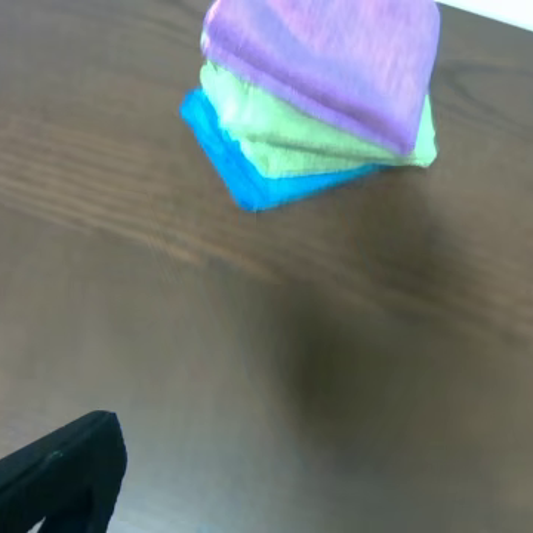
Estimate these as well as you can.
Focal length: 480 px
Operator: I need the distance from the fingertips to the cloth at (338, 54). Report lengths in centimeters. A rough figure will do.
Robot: 28
